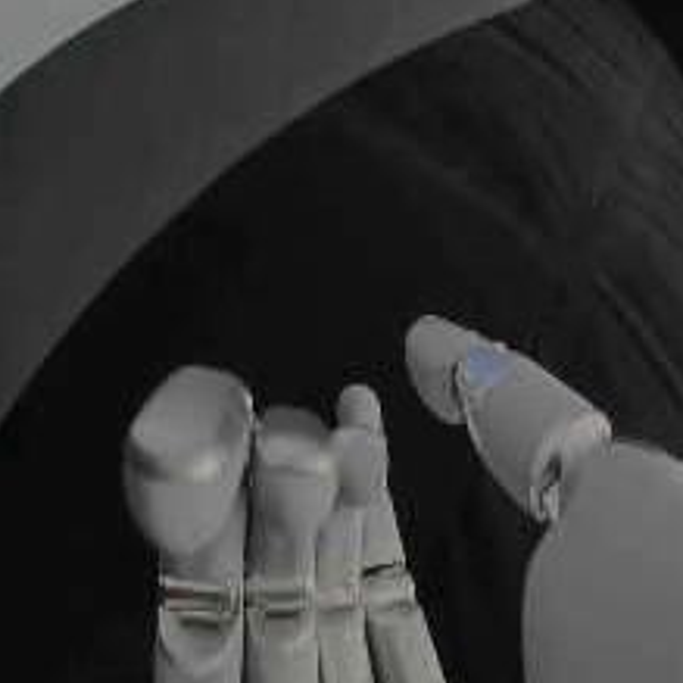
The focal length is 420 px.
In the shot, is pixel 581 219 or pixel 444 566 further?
pixel 581 219

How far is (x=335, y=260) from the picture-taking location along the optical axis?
26.76 inches

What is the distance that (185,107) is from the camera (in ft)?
0.839

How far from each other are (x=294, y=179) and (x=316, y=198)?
47mm

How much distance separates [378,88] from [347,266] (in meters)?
0.399

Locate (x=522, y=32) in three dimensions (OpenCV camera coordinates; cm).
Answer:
(51.4, -84.0, 119.6)

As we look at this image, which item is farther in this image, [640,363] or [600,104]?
[600,104]

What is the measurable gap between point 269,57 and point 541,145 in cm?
90.9

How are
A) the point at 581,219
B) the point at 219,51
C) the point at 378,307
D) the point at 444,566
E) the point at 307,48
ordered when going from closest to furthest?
the point at 219,51
the point at 307,48
the point at 444,566
the point at 378,307
the point at 581,219

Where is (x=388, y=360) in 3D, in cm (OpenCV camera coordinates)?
(6.9, 2.2, 63.2)

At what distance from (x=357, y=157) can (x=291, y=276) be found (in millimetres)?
254

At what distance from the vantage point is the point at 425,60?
38.07 inches

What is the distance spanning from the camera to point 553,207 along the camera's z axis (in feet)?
2.947

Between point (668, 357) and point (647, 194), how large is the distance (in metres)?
0.501

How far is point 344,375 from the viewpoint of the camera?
605mm

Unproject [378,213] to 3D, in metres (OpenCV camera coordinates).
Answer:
(0.060, -0.180, 0.741)

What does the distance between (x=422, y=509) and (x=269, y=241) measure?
39.7 cm

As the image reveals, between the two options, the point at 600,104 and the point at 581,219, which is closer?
the point at 581,219

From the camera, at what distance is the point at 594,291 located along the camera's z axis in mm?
838

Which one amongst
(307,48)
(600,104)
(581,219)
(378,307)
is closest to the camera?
(307,48)

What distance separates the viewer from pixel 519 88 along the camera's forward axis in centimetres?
105.1

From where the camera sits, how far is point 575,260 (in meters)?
0.855

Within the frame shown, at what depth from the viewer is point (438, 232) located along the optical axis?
0.761 meters
